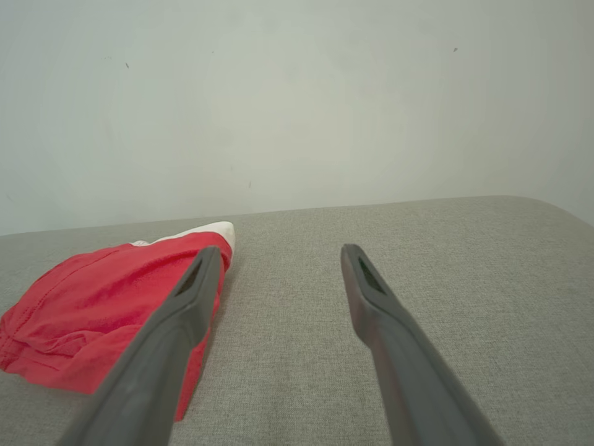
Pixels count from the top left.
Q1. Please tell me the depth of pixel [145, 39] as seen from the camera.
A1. Depth: 54.2 centimetres.

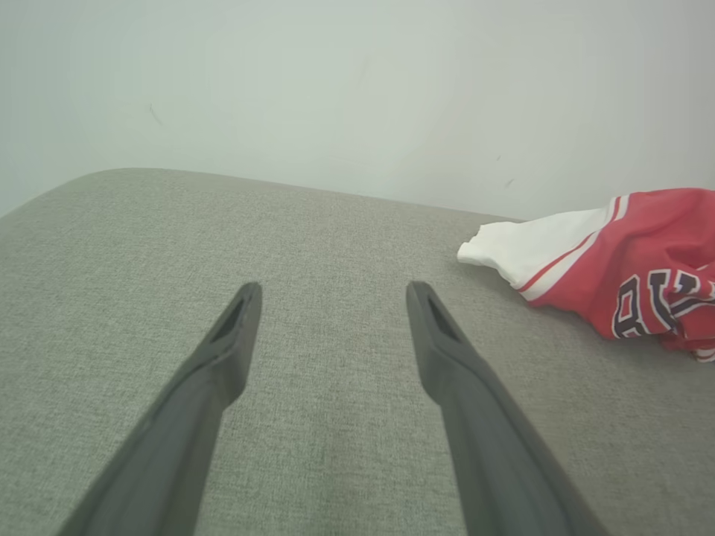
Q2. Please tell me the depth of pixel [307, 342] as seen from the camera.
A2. Depth: 22.0 centimetres.

